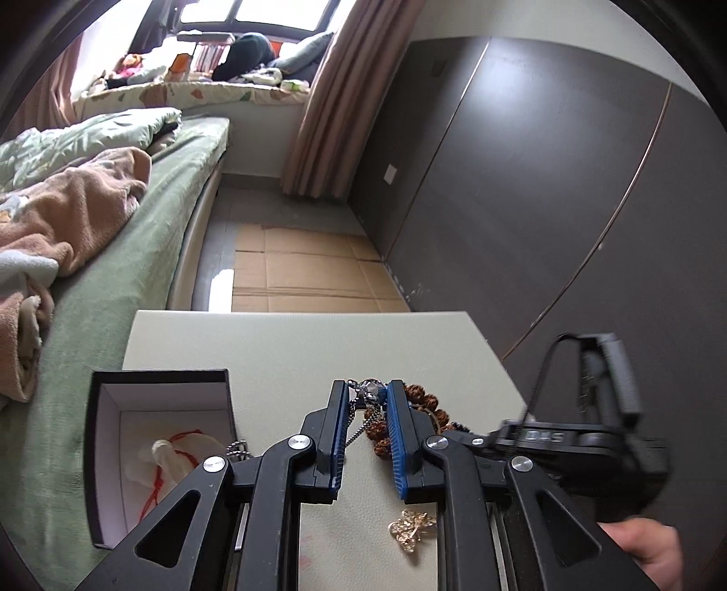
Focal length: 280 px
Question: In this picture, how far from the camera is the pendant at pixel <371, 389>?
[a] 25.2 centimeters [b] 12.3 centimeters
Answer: b

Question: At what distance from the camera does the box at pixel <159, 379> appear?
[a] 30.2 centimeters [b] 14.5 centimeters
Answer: b

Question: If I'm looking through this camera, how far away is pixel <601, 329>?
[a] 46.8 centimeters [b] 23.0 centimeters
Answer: a

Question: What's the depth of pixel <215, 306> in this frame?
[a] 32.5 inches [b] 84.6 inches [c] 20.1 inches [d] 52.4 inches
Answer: a

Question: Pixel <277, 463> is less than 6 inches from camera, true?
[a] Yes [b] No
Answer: a

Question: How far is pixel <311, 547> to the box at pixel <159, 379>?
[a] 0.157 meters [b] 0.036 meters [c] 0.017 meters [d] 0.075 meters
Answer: a

